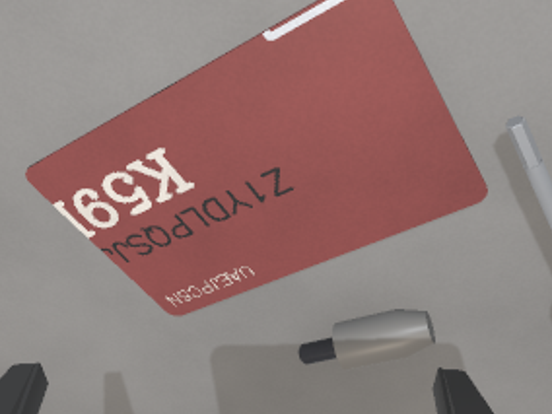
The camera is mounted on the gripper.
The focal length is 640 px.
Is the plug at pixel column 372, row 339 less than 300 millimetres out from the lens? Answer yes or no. yes
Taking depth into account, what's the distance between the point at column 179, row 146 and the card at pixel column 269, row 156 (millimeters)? Around 18 millimetres.
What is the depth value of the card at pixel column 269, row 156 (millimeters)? Maybe 131 millimetres.
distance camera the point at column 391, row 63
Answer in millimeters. Its depth is about 116 millimetres.
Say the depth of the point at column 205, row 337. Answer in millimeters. 172 millimetres or so.
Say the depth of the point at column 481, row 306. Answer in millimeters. Depth: 155 millimetres.
